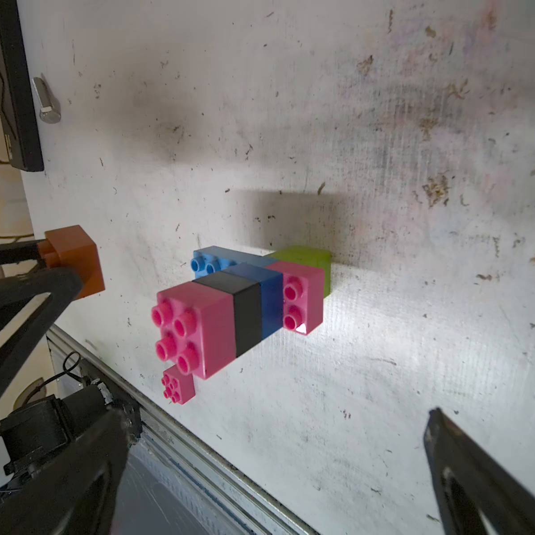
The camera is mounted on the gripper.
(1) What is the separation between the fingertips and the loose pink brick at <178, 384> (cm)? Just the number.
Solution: 27.8
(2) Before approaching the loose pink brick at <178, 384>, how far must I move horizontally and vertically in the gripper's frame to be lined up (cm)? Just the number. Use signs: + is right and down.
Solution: (-11.3, 17.9)
